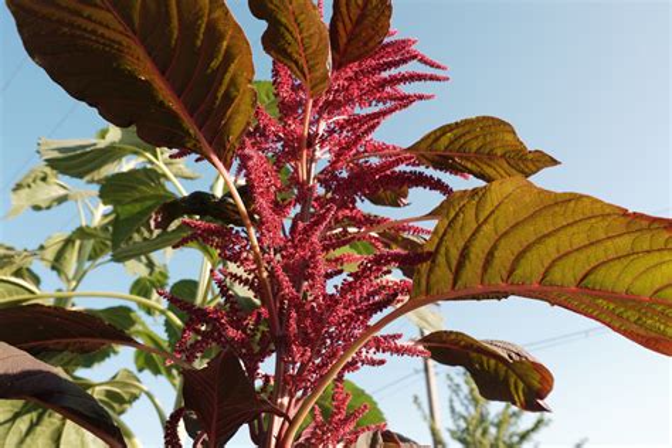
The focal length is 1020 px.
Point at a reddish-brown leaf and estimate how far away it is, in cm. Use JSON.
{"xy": [495, 367], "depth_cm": 72.2}
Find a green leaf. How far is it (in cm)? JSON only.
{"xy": [479, 149], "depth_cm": 72.0}
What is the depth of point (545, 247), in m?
0.611
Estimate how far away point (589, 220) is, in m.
0.593
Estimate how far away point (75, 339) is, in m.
0.691
